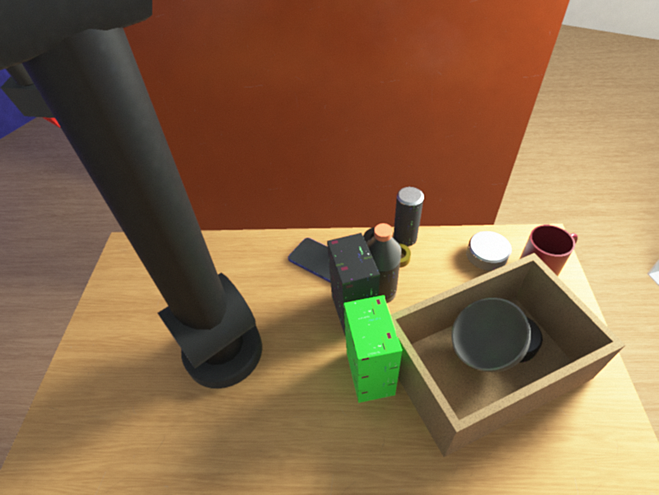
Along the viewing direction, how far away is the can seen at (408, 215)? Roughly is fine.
Approx. 88 cm

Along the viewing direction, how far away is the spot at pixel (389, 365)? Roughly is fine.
Approx. 65 cm

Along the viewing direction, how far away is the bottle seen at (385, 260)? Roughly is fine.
Approx. 77 cm

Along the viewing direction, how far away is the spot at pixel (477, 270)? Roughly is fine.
Approx. 91 cm

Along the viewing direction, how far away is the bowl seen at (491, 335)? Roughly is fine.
Approx. 77 cm

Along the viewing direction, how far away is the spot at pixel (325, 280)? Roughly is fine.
Approx. 91 cm

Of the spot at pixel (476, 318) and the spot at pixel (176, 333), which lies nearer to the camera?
The spot at pixel (176, 333)

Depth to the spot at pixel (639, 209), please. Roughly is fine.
Approx. 210 cm

